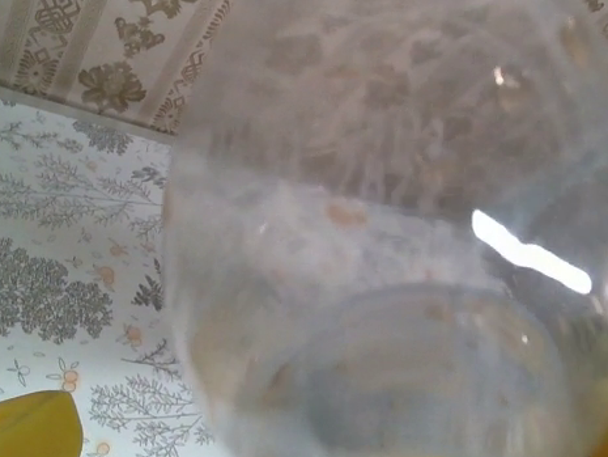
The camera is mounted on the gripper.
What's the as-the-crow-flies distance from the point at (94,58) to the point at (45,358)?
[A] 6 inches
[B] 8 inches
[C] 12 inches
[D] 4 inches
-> C
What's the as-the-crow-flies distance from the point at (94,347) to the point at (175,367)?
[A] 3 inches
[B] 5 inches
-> A
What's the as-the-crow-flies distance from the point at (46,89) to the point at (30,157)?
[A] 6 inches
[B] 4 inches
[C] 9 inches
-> B
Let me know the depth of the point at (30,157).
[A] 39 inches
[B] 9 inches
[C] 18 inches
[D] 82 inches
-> C
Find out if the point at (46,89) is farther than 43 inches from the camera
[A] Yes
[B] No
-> B
